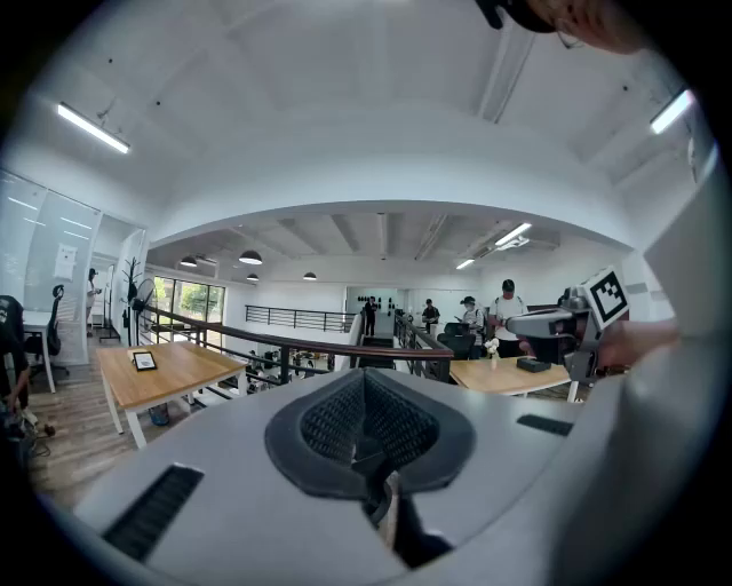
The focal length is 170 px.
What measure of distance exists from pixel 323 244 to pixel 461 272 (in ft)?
19.596

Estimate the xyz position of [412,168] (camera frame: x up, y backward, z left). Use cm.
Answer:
(103.1, -128.3, -42.3)

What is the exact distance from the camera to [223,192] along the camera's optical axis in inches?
62.97

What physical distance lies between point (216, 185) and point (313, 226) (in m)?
3.573

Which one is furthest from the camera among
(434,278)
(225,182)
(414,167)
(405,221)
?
(434,278)

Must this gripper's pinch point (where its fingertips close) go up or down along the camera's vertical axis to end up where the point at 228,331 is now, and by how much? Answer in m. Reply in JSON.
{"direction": "down", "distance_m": 0.389}

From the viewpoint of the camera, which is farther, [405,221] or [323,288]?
[323,288]

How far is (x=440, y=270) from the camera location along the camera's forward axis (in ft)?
22.922

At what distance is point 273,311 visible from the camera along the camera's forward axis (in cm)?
738.8

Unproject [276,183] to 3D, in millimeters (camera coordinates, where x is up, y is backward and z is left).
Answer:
(1049, -1466, 871)

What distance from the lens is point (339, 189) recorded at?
4.440 feet

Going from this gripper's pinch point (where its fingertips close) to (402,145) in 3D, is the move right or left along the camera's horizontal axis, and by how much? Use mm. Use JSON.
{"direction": "right", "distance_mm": 350}

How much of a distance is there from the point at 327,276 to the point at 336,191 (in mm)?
6210

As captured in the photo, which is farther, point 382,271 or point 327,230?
point 382,271

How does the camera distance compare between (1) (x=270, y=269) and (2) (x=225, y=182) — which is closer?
(2) (x=225, y=182)

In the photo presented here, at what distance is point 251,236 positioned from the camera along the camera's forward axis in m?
4.842

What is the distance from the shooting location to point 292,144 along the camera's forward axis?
1501 mm

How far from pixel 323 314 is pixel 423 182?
264.65 inches

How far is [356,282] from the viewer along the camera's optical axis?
730.8 centimetres

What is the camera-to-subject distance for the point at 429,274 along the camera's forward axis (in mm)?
7031

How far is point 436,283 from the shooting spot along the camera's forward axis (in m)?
6.950

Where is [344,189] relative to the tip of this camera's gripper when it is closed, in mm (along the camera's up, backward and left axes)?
(896, -1237, 164)

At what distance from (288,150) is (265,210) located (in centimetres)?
76.2

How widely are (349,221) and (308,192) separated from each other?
3.831m

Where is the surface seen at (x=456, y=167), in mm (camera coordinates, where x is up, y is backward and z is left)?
(1071, -1234, -830)

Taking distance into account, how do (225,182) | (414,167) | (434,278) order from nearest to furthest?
(414,167) → (225,182) → (434,278)

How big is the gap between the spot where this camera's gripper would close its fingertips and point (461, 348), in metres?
2.551
